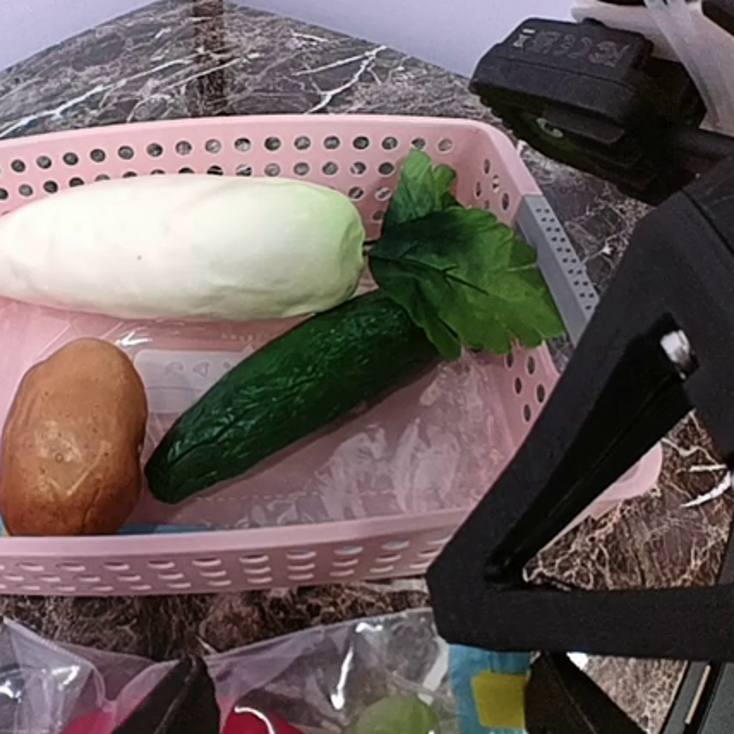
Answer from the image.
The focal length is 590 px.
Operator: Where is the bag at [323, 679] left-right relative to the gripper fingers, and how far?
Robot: 0.016 metres left
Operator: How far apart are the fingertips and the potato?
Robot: approximately 0.140 metres
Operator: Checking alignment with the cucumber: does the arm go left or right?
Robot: left
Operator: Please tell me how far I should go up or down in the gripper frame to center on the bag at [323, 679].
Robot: 0.098 metres down
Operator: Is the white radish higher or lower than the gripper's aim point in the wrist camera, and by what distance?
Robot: 0.041 metres up
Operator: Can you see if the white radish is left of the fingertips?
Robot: yep
